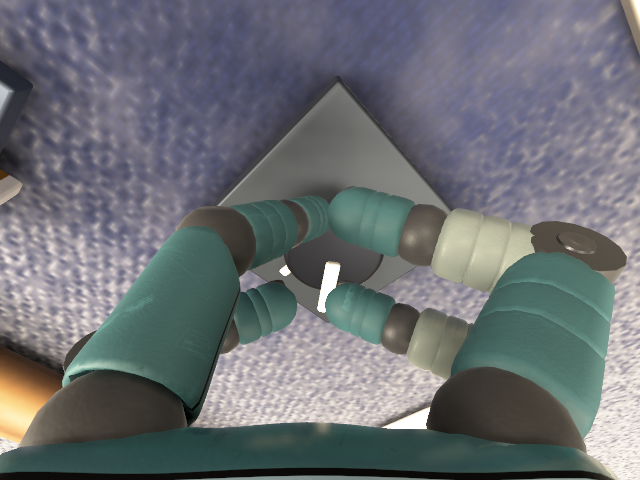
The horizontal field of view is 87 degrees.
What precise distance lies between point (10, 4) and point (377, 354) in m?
0.32

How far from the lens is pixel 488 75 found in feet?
0.55

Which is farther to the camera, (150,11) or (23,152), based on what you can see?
(23,152)

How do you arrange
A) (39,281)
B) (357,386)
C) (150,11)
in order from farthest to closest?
(357,386), (39,281), (150,11)

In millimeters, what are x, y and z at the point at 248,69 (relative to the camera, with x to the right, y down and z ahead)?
(-35, -84, 164)

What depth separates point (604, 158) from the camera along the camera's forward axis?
0.639 feet

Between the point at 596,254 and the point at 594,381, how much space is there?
32 millimetres

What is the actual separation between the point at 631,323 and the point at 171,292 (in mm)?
371

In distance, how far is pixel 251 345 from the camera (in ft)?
0.96

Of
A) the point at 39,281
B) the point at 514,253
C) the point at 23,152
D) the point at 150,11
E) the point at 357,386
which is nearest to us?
the point at 514,253

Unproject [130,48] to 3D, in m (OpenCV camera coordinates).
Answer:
(-0.090, -0.091, 0.158)

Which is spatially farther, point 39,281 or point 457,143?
point 39,281

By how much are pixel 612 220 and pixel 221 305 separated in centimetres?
26.5

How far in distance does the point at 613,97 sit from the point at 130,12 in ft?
0.79

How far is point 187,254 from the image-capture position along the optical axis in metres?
0.06

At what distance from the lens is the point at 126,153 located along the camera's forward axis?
18.9 cm

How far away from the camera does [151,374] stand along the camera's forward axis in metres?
0.04

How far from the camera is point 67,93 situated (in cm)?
17.0

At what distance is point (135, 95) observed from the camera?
0.560 ft

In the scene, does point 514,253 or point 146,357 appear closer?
point 146,357

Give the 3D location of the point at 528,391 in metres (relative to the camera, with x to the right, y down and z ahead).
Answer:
(0.027, 0.020, 0.043)

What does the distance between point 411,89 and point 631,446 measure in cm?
54.8

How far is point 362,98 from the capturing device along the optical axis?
6.82 inches
